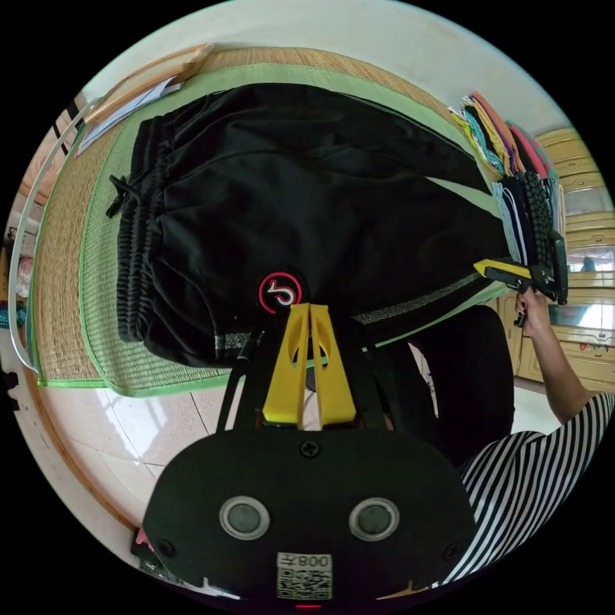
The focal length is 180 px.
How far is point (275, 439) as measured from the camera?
4.9 centimetres

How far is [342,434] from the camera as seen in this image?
0.050 m

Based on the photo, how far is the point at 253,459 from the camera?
0.139 ft

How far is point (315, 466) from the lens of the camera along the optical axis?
1.64 inches

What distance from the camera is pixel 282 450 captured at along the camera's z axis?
0.046 metres

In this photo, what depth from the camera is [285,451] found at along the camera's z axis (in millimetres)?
46
